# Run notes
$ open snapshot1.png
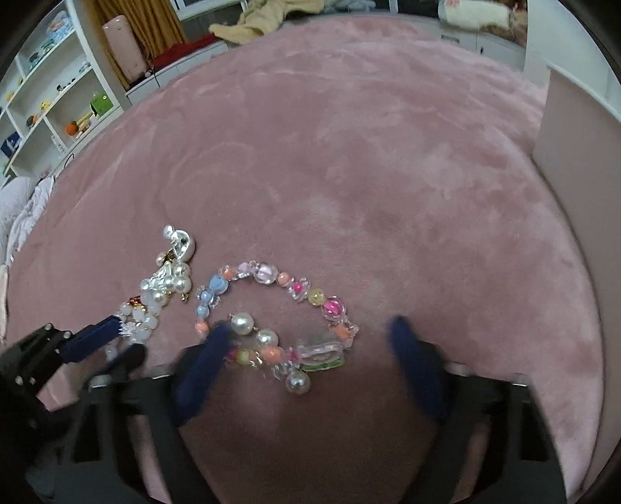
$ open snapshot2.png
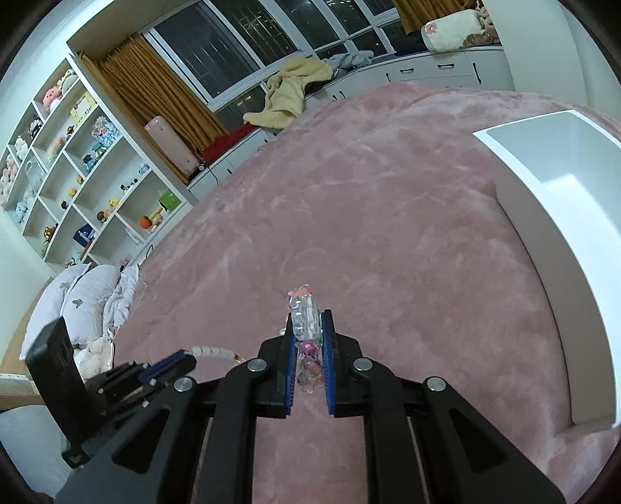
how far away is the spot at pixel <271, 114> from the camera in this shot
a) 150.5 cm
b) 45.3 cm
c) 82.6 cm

a

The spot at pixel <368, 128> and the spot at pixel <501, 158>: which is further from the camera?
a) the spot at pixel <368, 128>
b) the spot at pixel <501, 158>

a

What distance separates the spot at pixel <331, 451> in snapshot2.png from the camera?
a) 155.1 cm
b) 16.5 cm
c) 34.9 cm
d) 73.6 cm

b

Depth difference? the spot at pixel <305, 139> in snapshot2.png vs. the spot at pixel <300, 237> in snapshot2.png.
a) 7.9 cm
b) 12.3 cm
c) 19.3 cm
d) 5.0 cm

c

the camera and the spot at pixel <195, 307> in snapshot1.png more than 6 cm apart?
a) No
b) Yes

b

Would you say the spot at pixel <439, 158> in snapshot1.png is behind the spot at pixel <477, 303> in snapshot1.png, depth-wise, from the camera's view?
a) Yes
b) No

a

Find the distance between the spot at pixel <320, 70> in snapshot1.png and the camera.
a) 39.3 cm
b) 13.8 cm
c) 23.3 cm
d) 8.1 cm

c

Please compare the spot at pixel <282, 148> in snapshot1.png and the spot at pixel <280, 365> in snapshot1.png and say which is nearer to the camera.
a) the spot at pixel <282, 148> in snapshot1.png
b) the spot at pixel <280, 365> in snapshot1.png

b

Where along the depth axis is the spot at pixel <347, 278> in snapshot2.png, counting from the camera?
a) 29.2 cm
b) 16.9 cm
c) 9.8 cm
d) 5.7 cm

a

